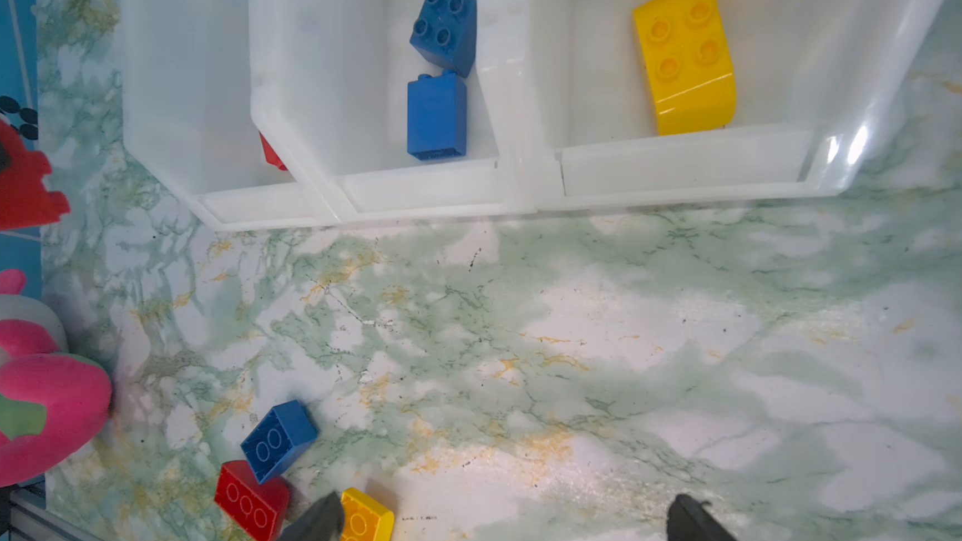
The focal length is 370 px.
Prompt: Looking at this photo's reflection in a mirror, which side of the picture is the yellow brick at pixel (677, 23) on, right or left?
Response: left

Prompt: To move the translucent white plastic bin at pixel (192, 138) away from the middle of the image, do I slide it right or left?
Response: left

